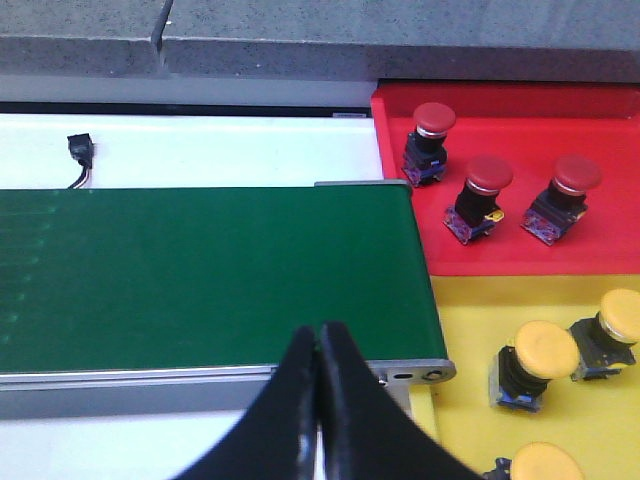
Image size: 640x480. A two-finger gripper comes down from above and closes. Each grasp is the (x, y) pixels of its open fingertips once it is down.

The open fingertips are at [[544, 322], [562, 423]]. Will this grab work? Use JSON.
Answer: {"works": true}

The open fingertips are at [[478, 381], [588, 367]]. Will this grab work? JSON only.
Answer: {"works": true}

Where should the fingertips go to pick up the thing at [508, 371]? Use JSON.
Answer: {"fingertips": [[485, 358], [576, 374]]}

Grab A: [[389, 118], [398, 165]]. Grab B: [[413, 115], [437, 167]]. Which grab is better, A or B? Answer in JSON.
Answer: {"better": "B", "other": "slips"}

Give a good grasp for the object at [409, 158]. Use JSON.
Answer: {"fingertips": [[397, 132], [460, 146]]}

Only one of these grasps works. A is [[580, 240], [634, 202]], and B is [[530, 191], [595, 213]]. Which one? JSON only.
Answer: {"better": "B", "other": "misses"}

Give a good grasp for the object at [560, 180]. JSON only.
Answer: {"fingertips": [[530, 179], [599, 211]]}

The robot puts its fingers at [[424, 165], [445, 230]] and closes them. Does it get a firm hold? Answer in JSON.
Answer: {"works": false, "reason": "misses"}

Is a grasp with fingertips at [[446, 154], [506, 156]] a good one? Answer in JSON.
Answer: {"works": false, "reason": "misses"}

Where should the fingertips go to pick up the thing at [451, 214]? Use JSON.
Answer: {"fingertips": [[446, 183], [514, 207]]}

